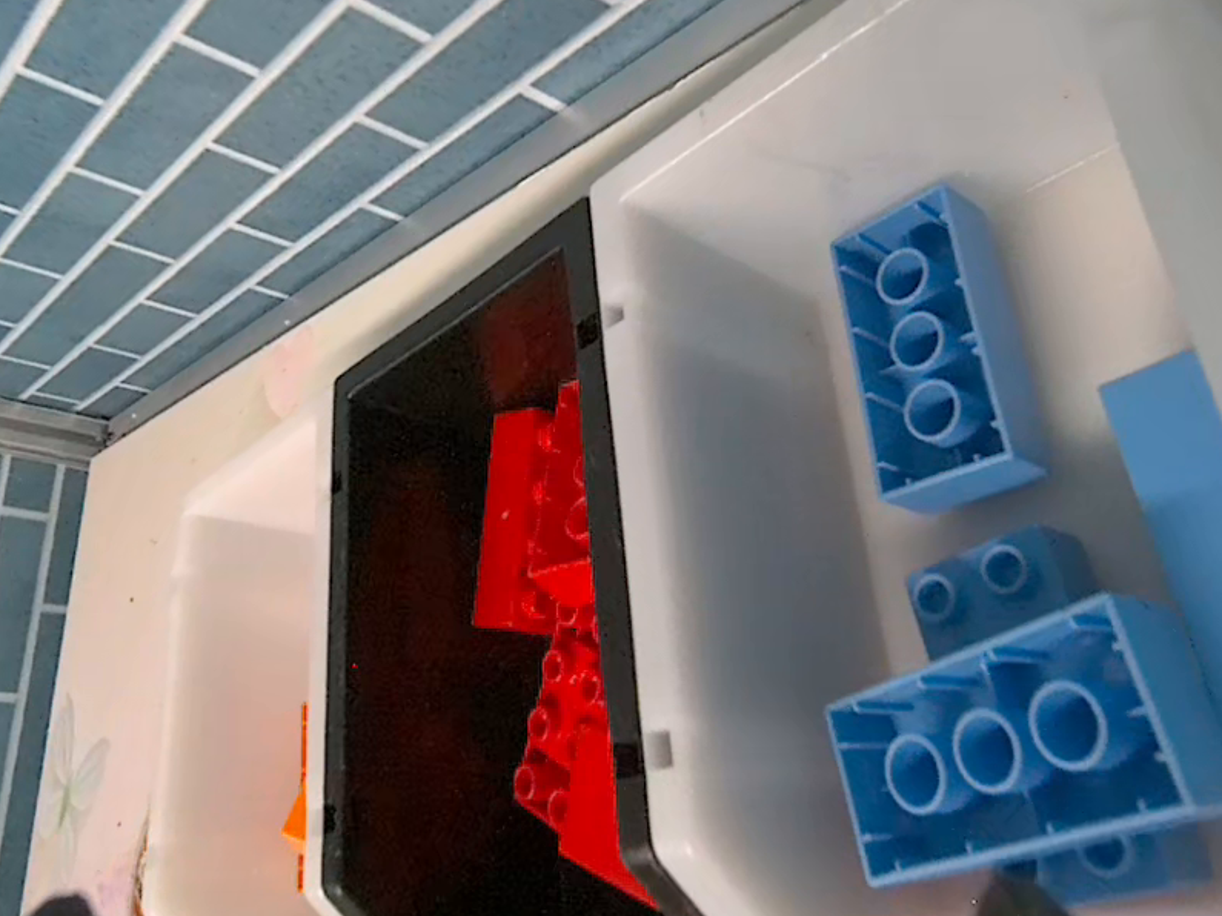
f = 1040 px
Whats the length of the blue lego at (x=943, y=372)
Answer in cm. Leave out the unit.

6.8

Give me the depth of the blue lego at (x=943, y=372). Answer in cm. Leave out the unit.

23.4

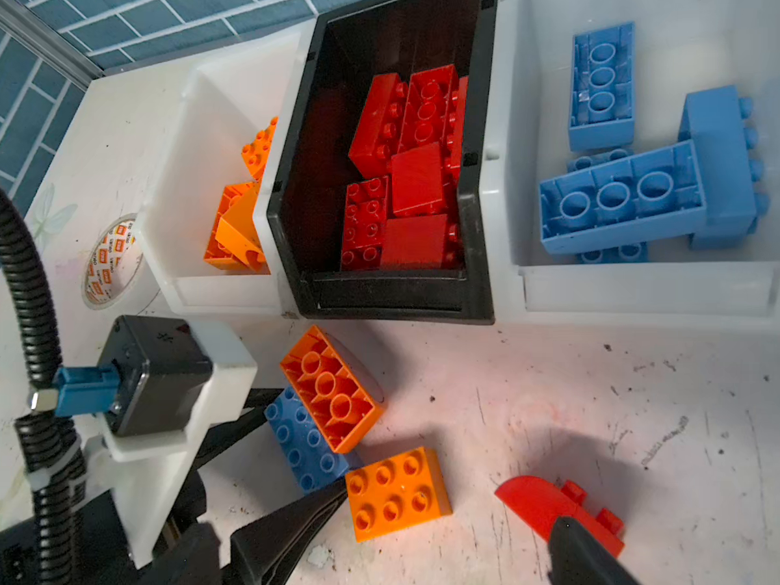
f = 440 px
Whats the length of the orange brick at (x=398, y=496)
Answer in cm. Leave out the unit.

5.1

Give me the depth of the blue lego at (x=602, y=69). Answer in cm. Leave out the unit.

24.6

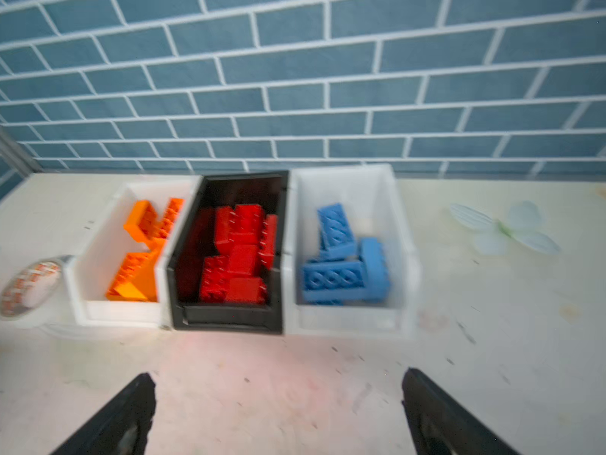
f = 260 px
Whats the length of the white bin at (x=363, y=187)
Answer in cm. Leave out the unit.

18.5

Give me the depth of the white bin at (x=363, y=187). Answer in cm. Leave out the unit.

32.9

